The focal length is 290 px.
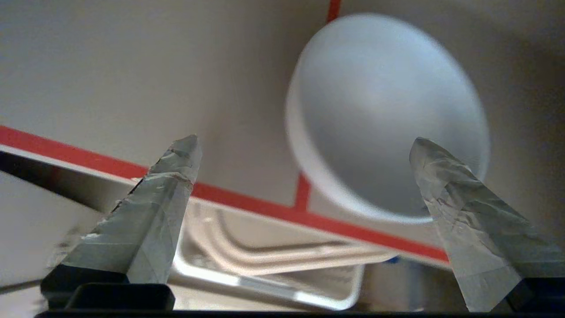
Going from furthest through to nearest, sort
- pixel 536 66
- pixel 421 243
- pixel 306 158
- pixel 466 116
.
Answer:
pixel 536 66
pixel 421 243
pixel 466 116
pixel 306 158

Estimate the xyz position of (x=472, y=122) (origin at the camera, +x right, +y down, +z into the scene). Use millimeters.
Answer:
(112, -24, 168)

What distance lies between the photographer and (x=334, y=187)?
138 mm

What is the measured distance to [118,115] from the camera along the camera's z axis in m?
0.162

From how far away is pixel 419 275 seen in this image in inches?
17.26

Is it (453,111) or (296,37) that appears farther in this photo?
(296,37)

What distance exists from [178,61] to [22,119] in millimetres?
88

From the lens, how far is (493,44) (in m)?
0.284

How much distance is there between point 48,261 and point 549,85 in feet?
2.066

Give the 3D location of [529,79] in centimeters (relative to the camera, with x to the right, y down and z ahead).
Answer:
(25.2, -8.4, 28.9)

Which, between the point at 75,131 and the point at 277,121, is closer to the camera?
the point at 75,131

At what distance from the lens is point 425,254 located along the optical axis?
8.23 inches

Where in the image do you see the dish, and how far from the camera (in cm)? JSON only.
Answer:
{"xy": [389, 110], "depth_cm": 19.5}

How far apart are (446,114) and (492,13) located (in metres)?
0.202

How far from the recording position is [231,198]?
17.4cm

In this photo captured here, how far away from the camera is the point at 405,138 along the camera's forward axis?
188mm

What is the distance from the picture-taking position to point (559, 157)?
27.5 centimetres

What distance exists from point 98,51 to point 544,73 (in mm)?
404
